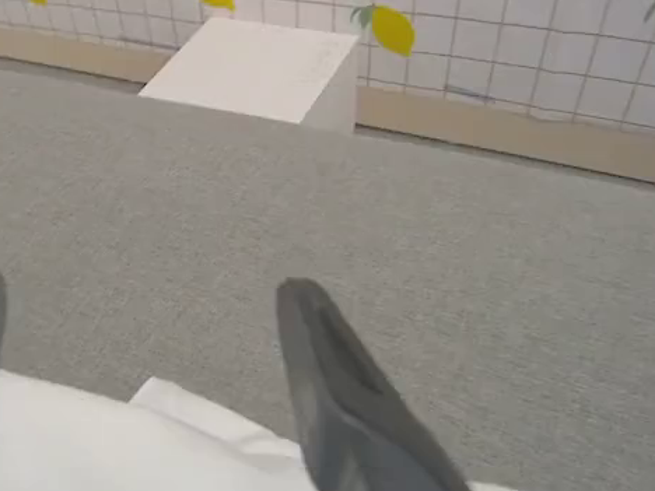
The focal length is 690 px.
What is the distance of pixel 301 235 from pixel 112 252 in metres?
0.101

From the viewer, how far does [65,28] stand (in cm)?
111.2

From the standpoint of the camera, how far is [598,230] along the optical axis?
1.266ft

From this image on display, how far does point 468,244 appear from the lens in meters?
0.375

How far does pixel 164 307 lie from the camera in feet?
1.102

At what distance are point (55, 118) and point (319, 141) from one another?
0.189 meters

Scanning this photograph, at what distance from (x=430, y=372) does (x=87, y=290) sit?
0.547 ft

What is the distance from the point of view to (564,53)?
2.888ft

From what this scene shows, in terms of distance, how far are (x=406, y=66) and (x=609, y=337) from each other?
0.680m

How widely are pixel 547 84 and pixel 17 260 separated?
724mm

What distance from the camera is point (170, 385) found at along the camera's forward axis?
0.944ft

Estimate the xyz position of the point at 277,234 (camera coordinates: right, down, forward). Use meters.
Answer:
(-0.026, -0.005, 0.377)

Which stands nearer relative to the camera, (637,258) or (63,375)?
(63,375)

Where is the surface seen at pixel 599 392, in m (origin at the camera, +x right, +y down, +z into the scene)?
(0.102, 0.058, 0.314)

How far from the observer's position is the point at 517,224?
15.26 inches

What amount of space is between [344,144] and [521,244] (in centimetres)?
12.2

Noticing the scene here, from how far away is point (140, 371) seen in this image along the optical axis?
1.011ft

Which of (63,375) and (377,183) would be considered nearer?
(63,375)

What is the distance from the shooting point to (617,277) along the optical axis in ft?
1.188

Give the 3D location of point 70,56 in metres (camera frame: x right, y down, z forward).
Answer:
(-0.441, -0.337, 1.154)
